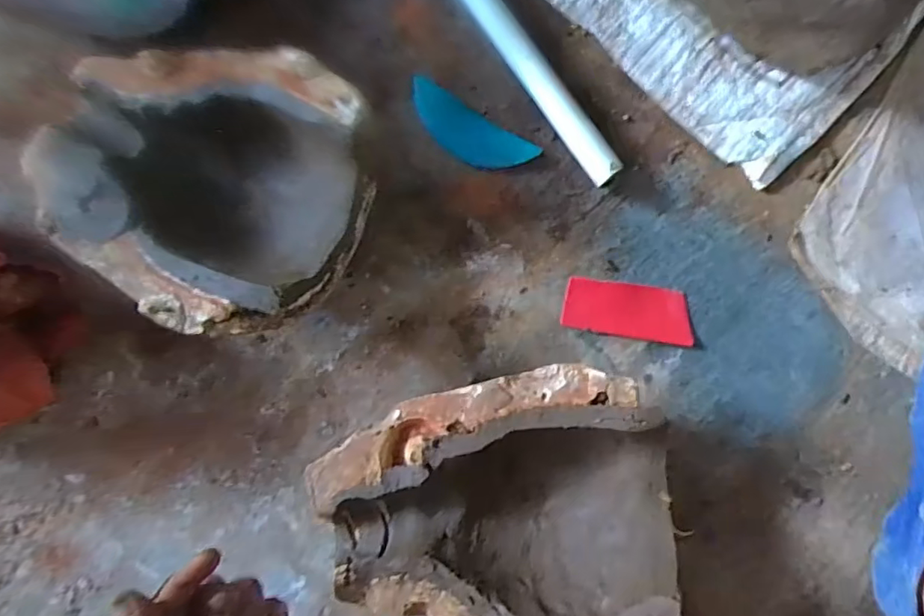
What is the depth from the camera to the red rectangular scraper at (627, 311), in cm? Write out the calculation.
Edges: (563, 299), (691, 321)
Physical span across the line of sight ≈ 10.9 cm
Span in the image = sqrt((691 - 563)^2 + (321 - 299)^2) = 130 px
Focal length ≈ 550 px
Depth = focal length * physical span / span in the image = 550 * 10.9 / 130 = 46.1 cm
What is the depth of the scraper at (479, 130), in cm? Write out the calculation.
Edges: (412, 78), (538, 157)
Physical span across the line of sight ≈ 12.5 cm
Span in the image = sqrt((538 - 412)^2 + (157 - 78)^2) = 149 px
Depth = focal length * physical span / span in the image = 550 * 12.5 / 149 = 46.1 cm
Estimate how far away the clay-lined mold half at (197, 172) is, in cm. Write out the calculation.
Edges: (28, 186), (376, 186)
Physical span across the line of sight ≈ 25.8 cm
Span in the image = 376 - 28 = 348 px
Depth = focal length * physical span / span in the image = 550 * 25.8 / 348 = 40.8 cm
